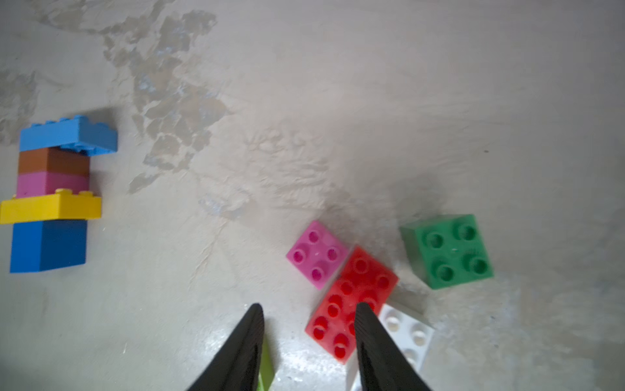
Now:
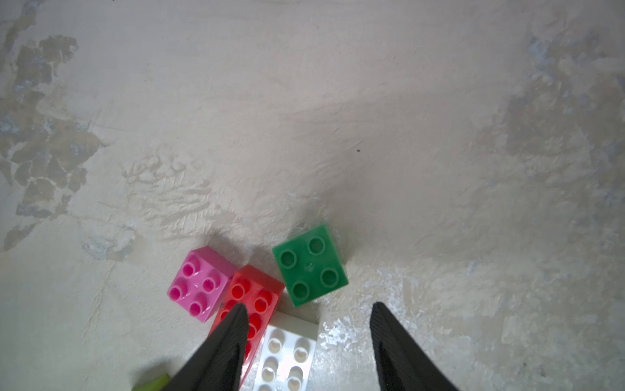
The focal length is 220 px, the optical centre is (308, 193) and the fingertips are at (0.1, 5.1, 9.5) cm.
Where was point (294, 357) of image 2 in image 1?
[412, 339]
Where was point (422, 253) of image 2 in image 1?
[546, 264]
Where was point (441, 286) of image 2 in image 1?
[565, 302]
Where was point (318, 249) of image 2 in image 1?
[468, 237]
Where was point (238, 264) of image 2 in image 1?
[347, 242]
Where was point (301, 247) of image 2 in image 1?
[449, 232]
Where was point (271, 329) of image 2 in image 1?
[388, 308]
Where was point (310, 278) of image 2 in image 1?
[456, 264]
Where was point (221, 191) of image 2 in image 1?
[338, 171]
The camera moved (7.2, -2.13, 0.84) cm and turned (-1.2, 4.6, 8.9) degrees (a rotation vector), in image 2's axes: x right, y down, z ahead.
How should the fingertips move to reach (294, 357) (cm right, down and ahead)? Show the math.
Match in image 1: (412, 339)
Lens distortion: small
With the camera's turn undone = (412, 339) rotated by (1.2, -4.6, -8.9) degrees = (410, 312)
Parallax in x = 410 - 294 = 116 px
Pixels from centre = 410 - 308 = 102 px
Depth = (focal length × move right - pixels from centre × move ahead) / parallax = (220 × 7.2 - 102 × 0.84) / 116 = (1584 - 85.68) / 116 = 1498.32 / 116 = 12.9 cm
Right of the camera ≈ -0.8 cm
Down from the camera ≈ 9.0 cm
Offset = (right, down, depth) - fingertips = (-0.8, 9.0, 12.9) - (0.1, 5.1, 9.5) = (-0.9, 3.9, 3.4) cm
Would closing now pinch that exact spot? no
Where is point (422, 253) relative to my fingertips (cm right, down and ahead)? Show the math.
Match in image 1: (546, 264)
Lens distortion: small
With the camera's turn undone = (546, 264) rotated by (1.2, -4.6, -8.9) degrees = (517, 220)
Parallax in x = 517 - 422 = 95 px
Pixels from centre = 517 - 308 = 209 px
Depth = (focal length × move right - pixels from centre × move ahead) / parallax = (220 × 7.2 - 209 × 0.84) / 95 = (1584 - 175.56) / 95 = 1408.44 / 95 = 14.8 cm
Right of the camera ≈ 7.7 cm
Down from the camera ≈ 3.7 cm
Offset = (right, down, depth) - fingertips = (7.7, 3.7, 14.8) - (0.1, 5.1, 9.5) = (7.6, -1.4, 5.3) cm
Would closing now pinch that exact spot? no
